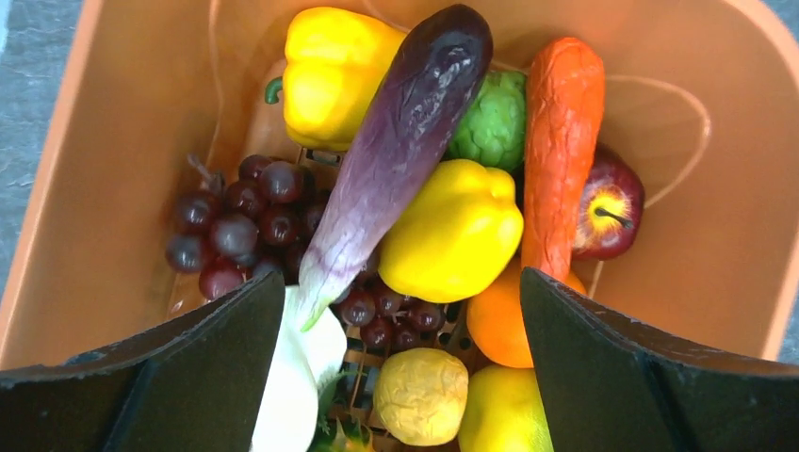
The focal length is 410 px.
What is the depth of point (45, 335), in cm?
14.2
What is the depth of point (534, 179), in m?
0.202
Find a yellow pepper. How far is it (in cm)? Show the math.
Location: (453, 237)
Edges: (412, 295), (504, 171)
Span in pixels = √((504 - 412)² + (295 - 171)²) = 154 px
Actual span ≈ 8.2 cm
Depth = focal length · actual span / span in pixels = 410 · 8.2 / 154 = 21.8 cm
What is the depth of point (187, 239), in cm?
18.3
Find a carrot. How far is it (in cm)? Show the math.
Location: (567, 70)
Edges: (525, 157), (592, 160)
Span in pixels = √((592 - 525)² + (160 - 157)²) = 67 px
Actual span ≈ 3.2 cm
Depth = focal length · actual span / span in pixels = 410 · 3.2 / 67 = 19.6 cm
